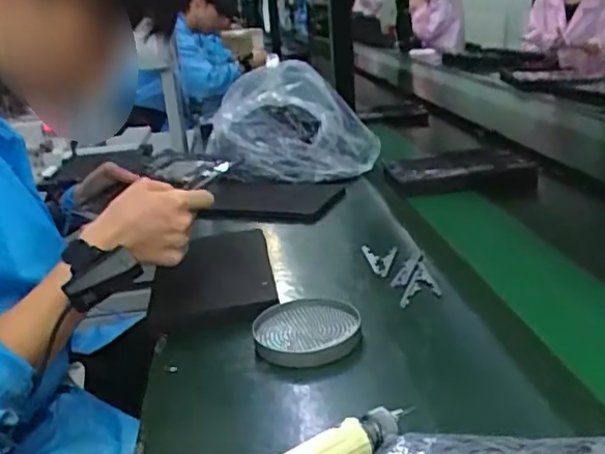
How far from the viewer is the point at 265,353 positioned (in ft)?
2.094

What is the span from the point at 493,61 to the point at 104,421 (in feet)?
8.244

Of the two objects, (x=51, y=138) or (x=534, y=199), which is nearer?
(x=534, y=199)

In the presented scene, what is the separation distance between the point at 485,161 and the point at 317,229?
0.370 meters

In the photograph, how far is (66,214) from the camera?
0.869 metres

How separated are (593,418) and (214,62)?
229.6 centimetres

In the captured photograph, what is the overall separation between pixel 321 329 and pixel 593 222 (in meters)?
0.772

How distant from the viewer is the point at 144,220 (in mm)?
650

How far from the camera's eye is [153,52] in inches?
50.72

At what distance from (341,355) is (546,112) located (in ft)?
5.572

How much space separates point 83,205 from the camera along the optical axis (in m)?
0.858

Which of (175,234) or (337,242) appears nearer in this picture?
(175,234)

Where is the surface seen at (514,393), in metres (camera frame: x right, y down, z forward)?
(0.190, 0.149, 0.559)

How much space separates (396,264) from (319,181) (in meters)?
0.409

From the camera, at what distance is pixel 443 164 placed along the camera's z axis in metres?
1.218

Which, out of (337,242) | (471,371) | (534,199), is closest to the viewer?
(471,371)

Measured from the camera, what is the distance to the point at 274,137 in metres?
1.224

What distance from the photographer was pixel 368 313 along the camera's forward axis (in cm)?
73.0

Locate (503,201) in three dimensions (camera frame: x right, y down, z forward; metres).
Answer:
(0.381, -0.048, 1.177)

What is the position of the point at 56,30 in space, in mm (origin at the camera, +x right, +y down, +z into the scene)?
(-266, -212, 672)

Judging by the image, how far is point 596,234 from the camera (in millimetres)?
1234

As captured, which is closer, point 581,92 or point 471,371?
point 471,371

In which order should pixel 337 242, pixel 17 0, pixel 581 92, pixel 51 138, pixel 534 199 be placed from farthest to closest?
pixel 581 92
pixel 51 138
pixel 534 199
pixel 337 242
pixel 17 0
